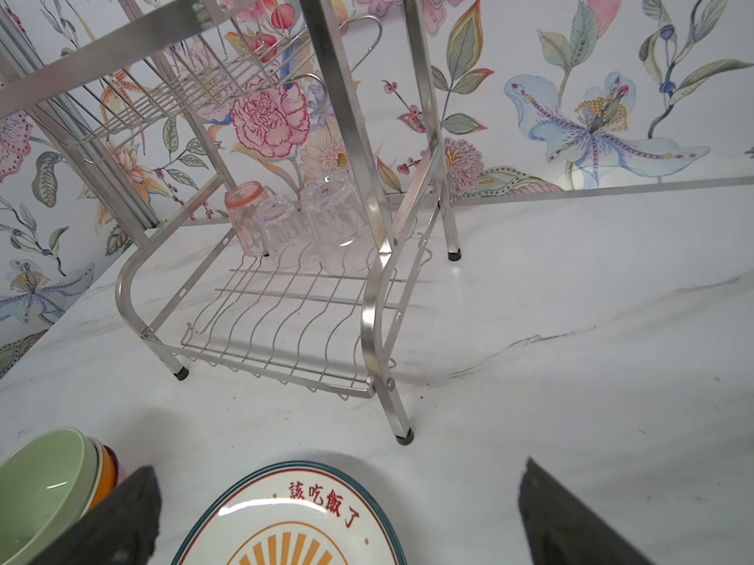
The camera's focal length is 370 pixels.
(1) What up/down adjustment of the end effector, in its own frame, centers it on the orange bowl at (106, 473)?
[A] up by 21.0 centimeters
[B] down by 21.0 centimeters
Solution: B
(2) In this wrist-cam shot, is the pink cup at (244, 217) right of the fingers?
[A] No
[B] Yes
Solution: A
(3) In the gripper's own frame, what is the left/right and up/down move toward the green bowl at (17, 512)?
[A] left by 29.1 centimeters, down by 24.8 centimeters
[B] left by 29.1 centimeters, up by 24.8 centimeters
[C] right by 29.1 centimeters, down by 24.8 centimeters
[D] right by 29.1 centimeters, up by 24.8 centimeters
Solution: A
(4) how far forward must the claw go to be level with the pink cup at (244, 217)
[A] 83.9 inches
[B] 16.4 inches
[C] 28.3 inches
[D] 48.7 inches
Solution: B
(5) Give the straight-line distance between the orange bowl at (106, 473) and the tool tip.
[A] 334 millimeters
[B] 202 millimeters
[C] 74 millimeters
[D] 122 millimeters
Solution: A
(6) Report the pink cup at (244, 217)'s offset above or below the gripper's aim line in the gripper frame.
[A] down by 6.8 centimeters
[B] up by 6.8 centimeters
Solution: A
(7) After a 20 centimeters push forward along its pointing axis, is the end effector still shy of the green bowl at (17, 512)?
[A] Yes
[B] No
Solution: B
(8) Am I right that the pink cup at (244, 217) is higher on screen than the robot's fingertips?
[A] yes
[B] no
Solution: A
